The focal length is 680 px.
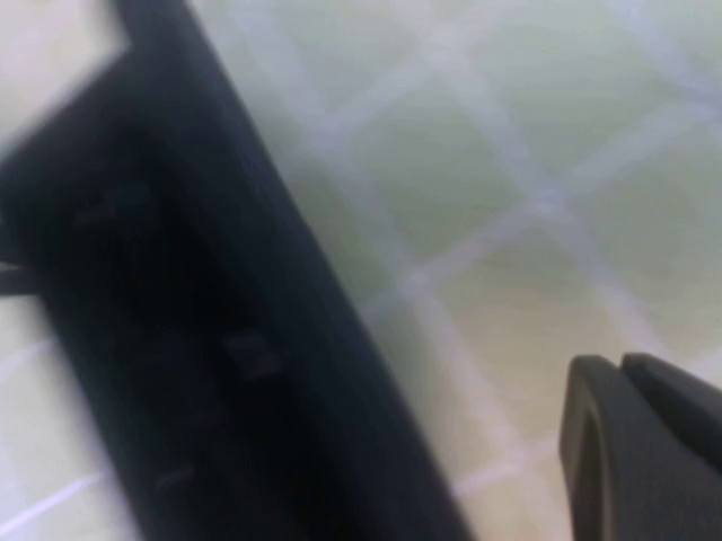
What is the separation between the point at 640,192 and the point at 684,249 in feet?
0.062

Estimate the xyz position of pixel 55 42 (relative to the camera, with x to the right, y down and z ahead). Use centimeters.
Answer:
(-12.4, -10.0, 28.3)

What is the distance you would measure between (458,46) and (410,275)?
0.236ft

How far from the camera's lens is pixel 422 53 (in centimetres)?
21.5

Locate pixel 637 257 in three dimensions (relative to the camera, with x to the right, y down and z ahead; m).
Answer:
(0.073, -0.007, 0.179)

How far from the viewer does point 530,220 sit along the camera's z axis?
7.61 inches

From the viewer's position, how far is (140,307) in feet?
0.598

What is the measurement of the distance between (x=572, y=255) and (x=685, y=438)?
0.336 ft

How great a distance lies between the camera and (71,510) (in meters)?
0.228

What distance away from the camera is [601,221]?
185 millimetres

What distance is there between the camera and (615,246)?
0.183m

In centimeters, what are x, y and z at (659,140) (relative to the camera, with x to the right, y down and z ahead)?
(7.9, -3.8, 18.2)

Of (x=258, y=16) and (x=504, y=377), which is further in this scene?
(x=258, y=16)

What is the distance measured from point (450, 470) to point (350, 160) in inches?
3.95

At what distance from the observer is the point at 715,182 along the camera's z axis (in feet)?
0.573

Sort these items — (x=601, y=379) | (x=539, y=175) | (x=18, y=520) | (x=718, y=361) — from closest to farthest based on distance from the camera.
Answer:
1. (x=601, y=379)
2. (x=718, y=361)
3. (x=539, y=175)
4. (x=18, y=520)

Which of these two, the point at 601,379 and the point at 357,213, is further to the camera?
the point at 357,213

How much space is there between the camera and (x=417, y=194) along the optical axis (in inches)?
8.20

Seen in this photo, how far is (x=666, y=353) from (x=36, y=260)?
0.567 ft

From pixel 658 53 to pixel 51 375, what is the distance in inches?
8.54

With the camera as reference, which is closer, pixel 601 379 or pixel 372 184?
pixel 601 379

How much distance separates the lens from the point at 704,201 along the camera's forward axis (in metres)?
0.175

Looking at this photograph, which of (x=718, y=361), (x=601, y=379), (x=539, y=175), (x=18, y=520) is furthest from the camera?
(x=18, y=520)
